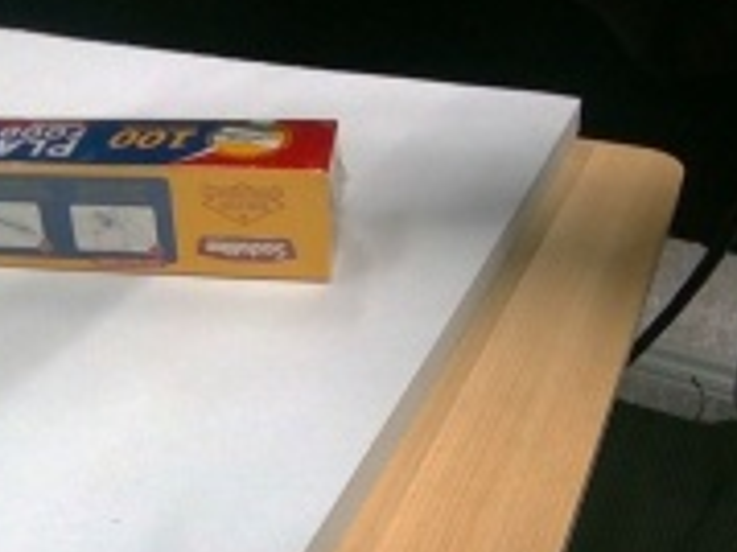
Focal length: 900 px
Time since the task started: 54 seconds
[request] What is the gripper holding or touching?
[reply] Nothing that can be seen; no gripper is in view.
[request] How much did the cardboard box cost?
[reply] Can't tell from the photo.
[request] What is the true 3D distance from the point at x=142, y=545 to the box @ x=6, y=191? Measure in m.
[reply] 0.178 m
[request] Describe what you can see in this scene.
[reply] A long, mostly yellow, blue and red cardboard box with upside-down printing lies on a white surface, running out of view on the left. Along the right side of the surface is a light wood edge with a rounded corner. The background is mostly dark, with a black cable and something grey on the right.
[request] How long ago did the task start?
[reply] 54 seconds
